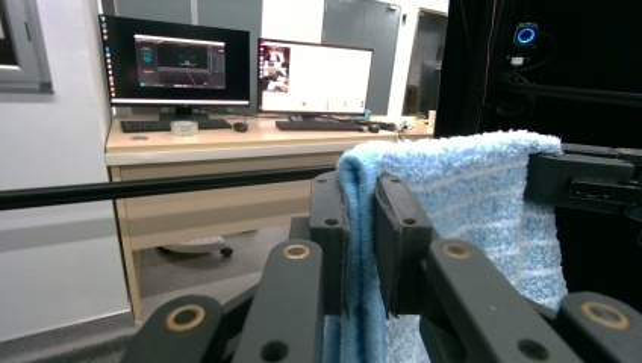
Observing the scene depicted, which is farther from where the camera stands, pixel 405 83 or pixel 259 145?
pixel 405 83

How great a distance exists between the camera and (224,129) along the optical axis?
1.43m

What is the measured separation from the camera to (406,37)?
4.60 meters

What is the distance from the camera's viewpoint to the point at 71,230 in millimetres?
1095

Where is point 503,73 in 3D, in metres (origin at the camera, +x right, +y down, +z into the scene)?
(0.747, -0.439, 1.325)

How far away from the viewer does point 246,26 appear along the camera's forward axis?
174.7 centimetres

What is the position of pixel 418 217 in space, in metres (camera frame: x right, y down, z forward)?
(0.024, 0.009, 0.079)

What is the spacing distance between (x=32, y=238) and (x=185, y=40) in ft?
3.09

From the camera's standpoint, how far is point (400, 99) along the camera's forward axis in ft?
16.18

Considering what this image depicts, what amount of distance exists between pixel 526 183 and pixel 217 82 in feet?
5.12

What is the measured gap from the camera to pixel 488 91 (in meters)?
1.32

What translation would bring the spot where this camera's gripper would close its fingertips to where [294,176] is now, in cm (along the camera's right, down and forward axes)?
(-9.4, -2.2, 96.4)

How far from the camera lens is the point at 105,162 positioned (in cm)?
106.6

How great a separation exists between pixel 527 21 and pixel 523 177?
4.717ft

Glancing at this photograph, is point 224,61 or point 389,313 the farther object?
point 224,61

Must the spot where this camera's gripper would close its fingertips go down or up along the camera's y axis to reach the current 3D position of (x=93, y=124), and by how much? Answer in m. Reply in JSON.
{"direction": "up", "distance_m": 0.183}

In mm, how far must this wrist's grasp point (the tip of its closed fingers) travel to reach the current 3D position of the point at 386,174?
16

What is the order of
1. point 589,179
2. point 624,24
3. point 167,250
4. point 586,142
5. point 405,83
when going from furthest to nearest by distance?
point 405,83
point 167,250
point 586,142
point 624,24
point 589,179

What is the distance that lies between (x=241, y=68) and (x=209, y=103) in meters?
0.23

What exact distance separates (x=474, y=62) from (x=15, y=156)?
158.8 cm

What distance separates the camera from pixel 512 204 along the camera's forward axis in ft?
0.52

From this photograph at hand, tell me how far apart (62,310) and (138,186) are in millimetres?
699

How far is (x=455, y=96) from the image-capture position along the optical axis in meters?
1.33

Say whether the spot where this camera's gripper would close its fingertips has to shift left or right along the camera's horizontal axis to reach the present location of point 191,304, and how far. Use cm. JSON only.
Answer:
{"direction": "left", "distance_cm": 3.4}

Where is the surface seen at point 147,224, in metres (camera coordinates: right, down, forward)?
(-0.653, 0.166, 1.237)

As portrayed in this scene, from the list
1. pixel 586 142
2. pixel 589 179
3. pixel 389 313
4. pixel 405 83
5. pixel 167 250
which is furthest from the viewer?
pixel 405 83

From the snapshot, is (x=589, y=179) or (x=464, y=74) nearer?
(x=589, y=179)
